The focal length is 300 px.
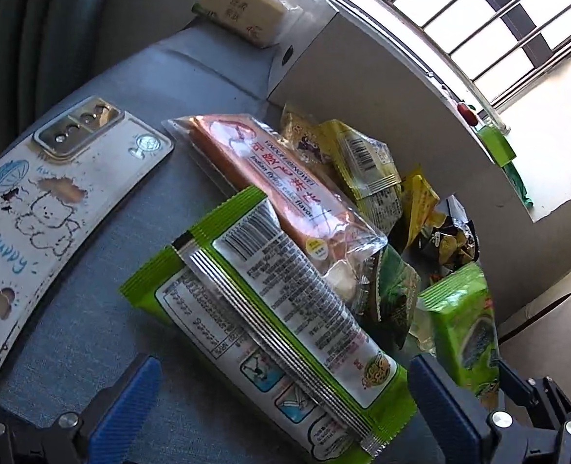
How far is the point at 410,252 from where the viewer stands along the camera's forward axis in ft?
0.957

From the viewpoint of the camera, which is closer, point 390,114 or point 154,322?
point 154,322

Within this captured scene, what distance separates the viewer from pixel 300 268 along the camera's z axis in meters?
0.128

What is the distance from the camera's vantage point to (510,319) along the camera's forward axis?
29.79 inches

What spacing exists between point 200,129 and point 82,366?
0.157 meters

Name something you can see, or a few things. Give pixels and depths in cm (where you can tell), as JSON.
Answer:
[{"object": "round blue table", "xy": [107, 283], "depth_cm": 12.0}, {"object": "orange cake pack", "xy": [287, 185], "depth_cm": 18.2}, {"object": "tissue pack", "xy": [253, 15], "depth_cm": 33.7}, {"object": "white puppy case", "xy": [25, 234]}, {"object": "long green-and-silver pack", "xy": [273, 322], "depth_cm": 12.0}]

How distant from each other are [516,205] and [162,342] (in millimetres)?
829

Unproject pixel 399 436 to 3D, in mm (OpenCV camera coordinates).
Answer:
(82, 141, 164)

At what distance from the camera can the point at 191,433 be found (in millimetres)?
104

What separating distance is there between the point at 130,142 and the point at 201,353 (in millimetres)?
127

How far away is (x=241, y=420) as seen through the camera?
12.0cm

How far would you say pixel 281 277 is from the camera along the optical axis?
4.92 inches

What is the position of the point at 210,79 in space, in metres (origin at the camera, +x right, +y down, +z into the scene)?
(-0.071, -0.150, 0.258)

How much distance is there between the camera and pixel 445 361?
144 millimetres

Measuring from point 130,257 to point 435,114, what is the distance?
1.097ft

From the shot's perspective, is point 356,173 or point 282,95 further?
point 282,95

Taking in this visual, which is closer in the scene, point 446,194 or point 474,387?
point 474,387

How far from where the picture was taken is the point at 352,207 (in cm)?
20.8
